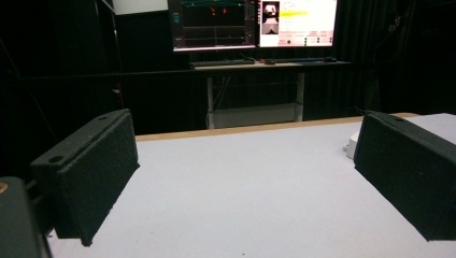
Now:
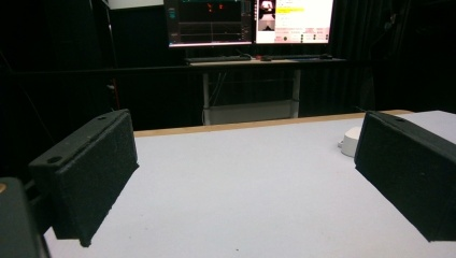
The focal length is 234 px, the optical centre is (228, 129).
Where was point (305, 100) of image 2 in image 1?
[310, 103]
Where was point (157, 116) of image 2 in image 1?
[161, 120]
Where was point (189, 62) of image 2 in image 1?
[193, 66]
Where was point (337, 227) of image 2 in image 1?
[343, 231]
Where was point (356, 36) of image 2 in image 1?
[360, 38]
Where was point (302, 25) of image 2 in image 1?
[306, 28]
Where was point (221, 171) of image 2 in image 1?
[225, 174]
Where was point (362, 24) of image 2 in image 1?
[367, 26]
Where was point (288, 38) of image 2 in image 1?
[292, 41]
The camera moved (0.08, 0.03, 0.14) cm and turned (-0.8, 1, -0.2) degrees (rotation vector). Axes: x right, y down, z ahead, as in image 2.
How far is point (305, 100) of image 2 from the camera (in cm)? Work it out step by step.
Same point in image 1: (310, 103)
Lens distortion: small
With the camera's turn undone = (310, 103) rotated by (0.8, -1, 0.2) degrees = (306, 100)
Disparity in x = 306 - 305 = 1 px, too small to triangulate
Estimated depth ~ 251.2 cm
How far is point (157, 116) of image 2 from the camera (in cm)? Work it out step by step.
Same point in image 1: (161, 120)
Lens distortion: small
With the camera's turn undone = (161, 120) rotated by (0.8, -1, 0.2) degrees = (157, 116)
Disparity in x = 157 - 157 = 0 px, too small to triangulate
Estimated depth ~ 210.7 cm
